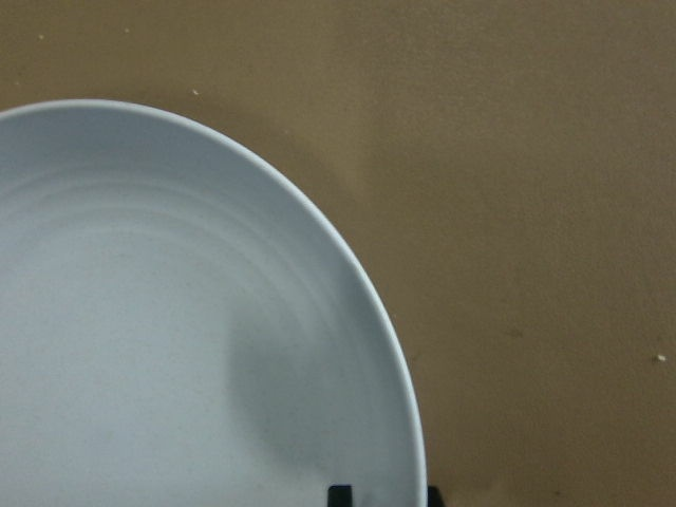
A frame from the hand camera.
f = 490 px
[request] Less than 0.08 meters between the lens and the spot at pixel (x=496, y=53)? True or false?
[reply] False
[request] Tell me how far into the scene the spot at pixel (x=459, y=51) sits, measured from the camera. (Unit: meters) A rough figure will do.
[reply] 0.16
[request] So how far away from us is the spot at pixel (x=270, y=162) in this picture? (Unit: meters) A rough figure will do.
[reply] 0.18
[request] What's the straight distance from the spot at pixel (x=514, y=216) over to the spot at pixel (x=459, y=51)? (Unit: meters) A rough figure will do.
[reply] 0.06
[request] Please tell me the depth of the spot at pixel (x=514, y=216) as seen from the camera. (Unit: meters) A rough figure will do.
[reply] 0.16
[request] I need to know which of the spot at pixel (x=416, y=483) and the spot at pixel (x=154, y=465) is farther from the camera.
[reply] spot at pixel (x=154, y=465)
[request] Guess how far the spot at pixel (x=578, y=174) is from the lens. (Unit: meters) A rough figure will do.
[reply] 0.16
